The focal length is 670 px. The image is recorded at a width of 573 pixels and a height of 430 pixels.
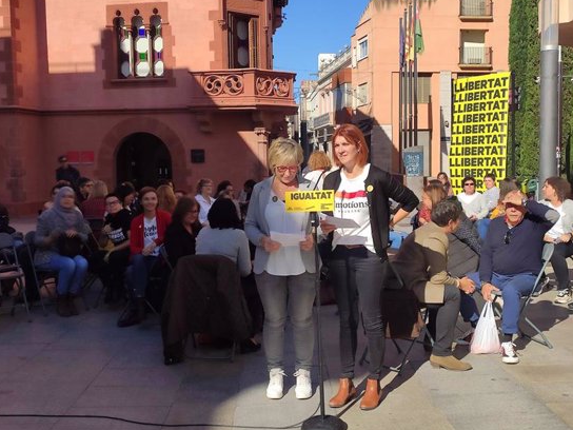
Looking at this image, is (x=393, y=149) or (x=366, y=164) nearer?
(x=366, y=164)

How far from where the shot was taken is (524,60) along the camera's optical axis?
26.1 meters

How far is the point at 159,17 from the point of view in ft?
60.7

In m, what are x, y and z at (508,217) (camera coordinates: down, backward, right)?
(0.02, -5.91, 1.97)

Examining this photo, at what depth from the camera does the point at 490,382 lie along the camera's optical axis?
16.7 ft

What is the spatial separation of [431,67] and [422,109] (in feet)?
8.32

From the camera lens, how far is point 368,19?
41.9 metres

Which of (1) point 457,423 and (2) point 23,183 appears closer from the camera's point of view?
(1) point 457,423

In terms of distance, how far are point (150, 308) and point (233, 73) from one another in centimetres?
1150

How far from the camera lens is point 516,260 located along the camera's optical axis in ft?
19.5

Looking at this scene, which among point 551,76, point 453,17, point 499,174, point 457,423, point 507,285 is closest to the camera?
point 457,423

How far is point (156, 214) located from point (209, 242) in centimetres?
214

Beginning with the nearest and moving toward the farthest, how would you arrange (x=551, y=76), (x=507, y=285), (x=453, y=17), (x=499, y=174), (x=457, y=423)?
(x=457, y=423) < (x=507, y=285) < (x=551, y=76) < (x=499, y=174) < (x=453, y=17)

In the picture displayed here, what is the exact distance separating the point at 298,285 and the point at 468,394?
1.47 meters

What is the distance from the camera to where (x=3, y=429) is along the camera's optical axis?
440 centimetres

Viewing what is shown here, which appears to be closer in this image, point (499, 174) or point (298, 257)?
point (298, 257)

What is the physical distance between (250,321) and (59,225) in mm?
3309

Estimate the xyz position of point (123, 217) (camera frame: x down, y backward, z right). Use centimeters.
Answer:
(3, -841, -202)

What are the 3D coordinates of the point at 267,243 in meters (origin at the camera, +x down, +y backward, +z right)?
(0.20, -4.58, -0.13)

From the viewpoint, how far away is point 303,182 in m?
5.09

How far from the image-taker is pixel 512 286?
5.77 m

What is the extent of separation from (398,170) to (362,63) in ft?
25.8

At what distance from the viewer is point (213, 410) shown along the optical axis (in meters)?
4.66
